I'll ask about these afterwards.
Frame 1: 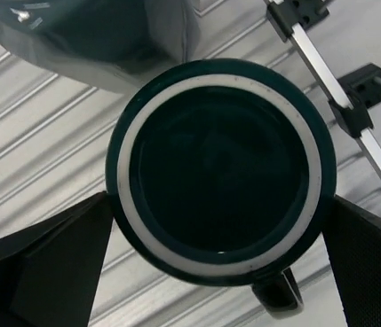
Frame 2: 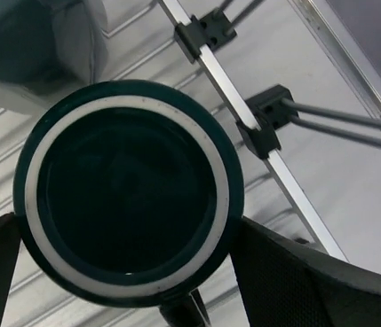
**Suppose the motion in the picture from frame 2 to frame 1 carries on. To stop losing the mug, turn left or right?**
right

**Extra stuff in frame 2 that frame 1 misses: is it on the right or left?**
right

